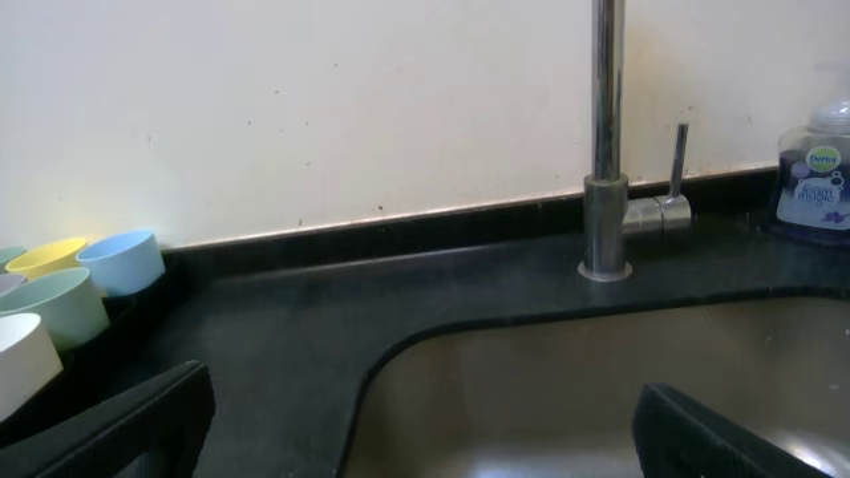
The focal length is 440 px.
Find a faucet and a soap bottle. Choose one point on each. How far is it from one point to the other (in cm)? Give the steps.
Faucet: at (607, 133), depth ≈ 36.0 cm
Soap bottle: at (812, 179), depth ≈ 38.2 cm
Difference across the image ≈ 19.4 cm
Depth difference = 38.2 - 36.0 = 2.2 cm
Distance = √(difference across the image² + depth difference²) = √(19.4² + 2.2²) = 19.5 cm
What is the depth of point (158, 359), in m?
0.409
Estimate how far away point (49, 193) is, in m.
0.534
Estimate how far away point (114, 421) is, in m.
0.070
